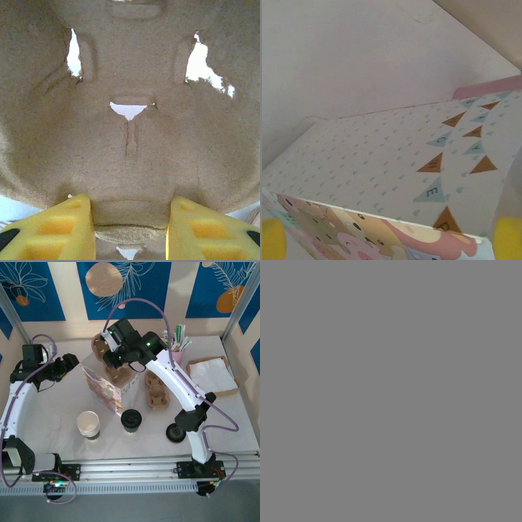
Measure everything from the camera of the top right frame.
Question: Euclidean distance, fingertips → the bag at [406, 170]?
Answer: 64mm

